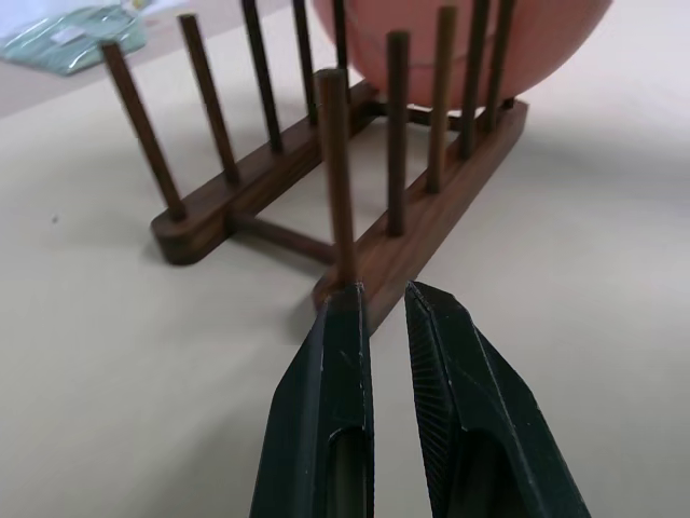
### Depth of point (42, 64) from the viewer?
47.1 cm

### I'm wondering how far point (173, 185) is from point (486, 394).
17.1 cm

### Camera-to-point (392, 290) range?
17.0 cm

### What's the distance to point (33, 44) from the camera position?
50.1 cm

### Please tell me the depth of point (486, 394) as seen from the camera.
6.4 cm

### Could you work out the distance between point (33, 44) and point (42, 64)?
5.7 cm

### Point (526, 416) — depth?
6.3 cm

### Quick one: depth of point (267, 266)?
20.2 cm

